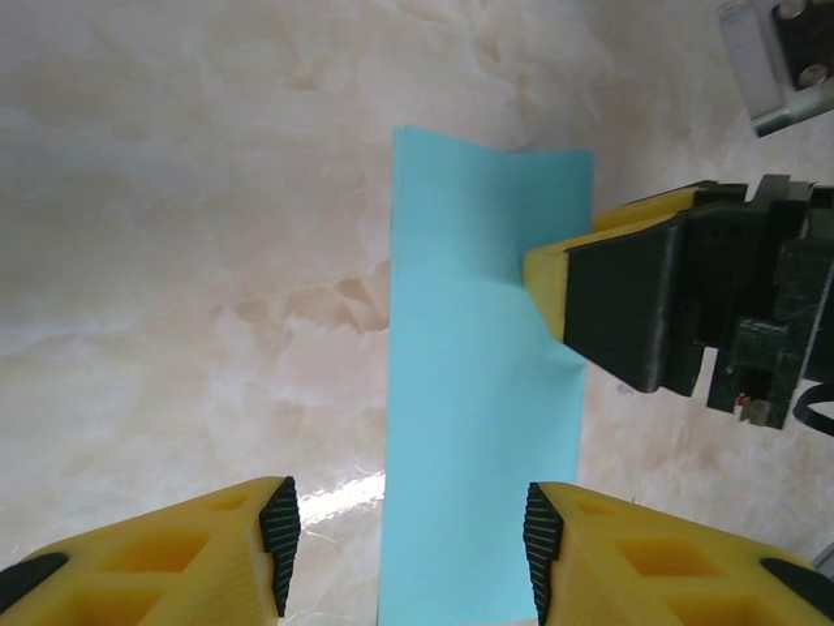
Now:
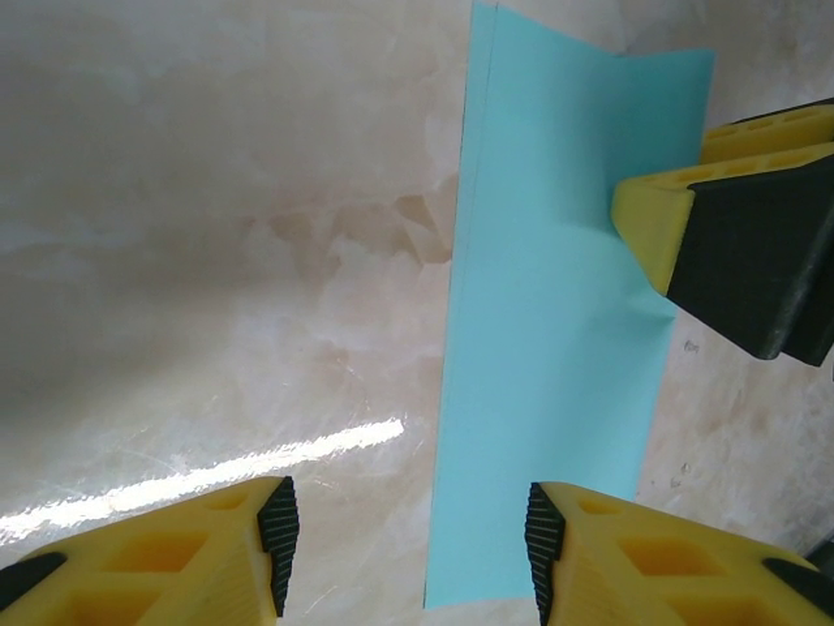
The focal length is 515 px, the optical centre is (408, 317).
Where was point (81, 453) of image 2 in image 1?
[86, 494]
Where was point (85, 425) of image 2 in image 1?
[90, 472]
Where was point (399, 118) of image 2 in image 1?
[336, 220]
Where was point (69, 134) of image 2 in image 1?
[83, 255]
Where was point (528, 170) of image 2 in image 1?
[451, 251]
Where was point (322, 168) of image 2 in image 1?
[275, 264]
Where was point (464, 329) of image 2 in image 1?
[404, 383]
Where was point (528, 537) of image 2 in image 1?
on the gripper
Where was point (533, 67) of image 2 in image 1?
[448, 171]
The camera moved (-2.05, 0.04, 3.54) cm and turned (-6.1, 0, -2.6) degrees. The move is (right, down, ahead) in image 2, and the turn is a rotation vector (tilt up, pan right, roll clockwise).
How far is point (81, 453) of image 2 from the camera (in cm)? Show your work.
Match in image 1: (86, 494)
Lens distortion: small
Corrected for the turn = (86, 494) rotated by (6.1, 0, 2.6) degrees = (89, 420)
Shift in y = 420 − 453 = -33 px
Pixels from centre = 420 − 317 = 103 px
Depth = (focal length × move down − pixels from centre × move ahead) ÷ shift = (515 × 0.04 − 103 × 3.54) ÷ (-33) = (20.6 − 364.62) ÷ (-33) = -344.02 ÷ (-33) = 10.4 cm
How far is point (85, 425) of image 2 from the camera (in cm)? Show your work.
Match in image 1: (90, 472)
Lens distortion: small
Corrected for the turn = (90, 472) rotated by (6.1, 0, 2.6) degrees = (92, 400)
Shift in y = 400 − 425 = -25 px
Pixels from centre = 400 − 317 = 83 px
Depth = (focal length × move down − pixels from centre × move ahead) ÷ shift = (515 × 0.04 − 83 × 3.54) ÷ (-25) = (20.6 − 293.82) ÷ (-25) = -273.22 ÷ (-25) = 10.9 cm
